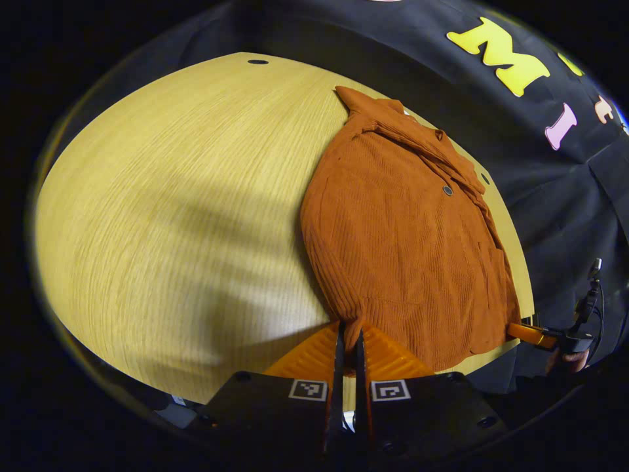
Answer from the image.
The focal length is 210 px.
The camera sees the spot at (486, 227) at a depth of 33 centimetres.
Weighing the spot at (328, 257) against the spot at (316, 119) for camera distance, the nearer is the spot at (328, 257).
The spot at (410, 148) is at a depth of 32 centimetres.
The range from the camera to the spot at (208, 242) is 14 centimetres.
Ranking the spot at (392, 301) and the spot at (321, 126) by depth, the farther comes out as the spot at (321, 126).
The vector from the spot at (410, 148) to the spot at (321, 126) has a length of 18 centimetres.
